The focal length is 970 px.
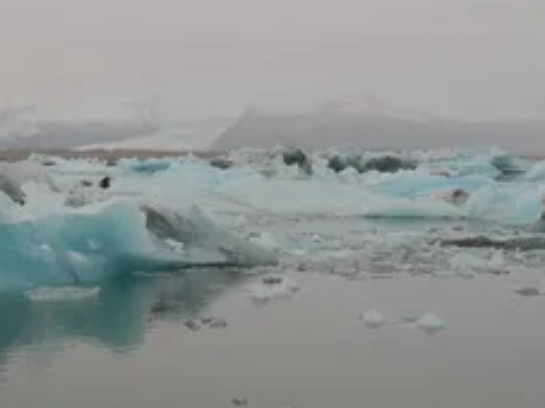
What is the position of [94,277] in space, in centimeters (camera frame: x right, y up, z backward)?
(-196, -82, -1070)

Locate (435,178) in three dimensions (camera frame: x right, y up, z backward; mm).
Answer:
(4169, 699, -26728)

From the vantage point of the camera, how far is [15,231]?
977 centimetres

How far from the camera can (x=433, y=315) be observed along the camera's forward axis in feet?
29.0

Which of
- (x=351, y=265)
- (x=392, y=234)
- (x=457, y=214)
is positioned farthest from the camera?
(x=457, y=214)

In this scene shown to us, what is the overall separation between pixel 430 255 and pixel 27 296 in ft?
21.1

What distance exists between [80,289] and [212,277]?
6.60 feet

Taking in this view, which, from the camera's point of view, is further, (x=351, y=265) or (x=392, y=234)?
(x=392, y=234)

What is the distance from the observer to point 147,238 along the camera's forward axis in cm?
1149

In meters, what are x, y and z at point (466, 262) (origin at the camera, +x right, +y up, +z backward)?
(2.35, -0.71, -12.86)

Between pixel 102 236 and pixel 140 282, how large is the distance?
2.58 feet

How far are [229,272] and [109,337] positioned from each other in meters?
4.51

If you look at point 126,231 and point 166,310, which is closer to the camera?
point 166,310

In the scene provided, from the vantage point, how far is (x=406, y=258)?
13.9m

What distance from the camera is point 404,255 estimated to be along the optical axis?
14239mm

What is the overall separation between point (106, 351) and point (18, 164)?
8.50m

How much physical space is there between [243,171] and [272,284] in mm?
20563

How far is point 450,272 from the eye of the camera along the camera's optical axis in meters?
12.4

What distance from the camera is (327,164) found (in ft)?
119

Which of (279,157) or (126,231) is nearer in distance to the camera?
(126,231)

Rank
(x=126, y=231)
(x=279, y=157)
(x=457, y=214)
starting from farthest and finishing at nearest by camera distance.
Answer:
(x=279, y=157) → (x=457, y=214) → (x=126, y=231)

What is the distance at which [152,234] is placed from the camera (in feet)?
40.7

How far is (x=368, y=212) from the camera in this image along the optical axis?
24.0m
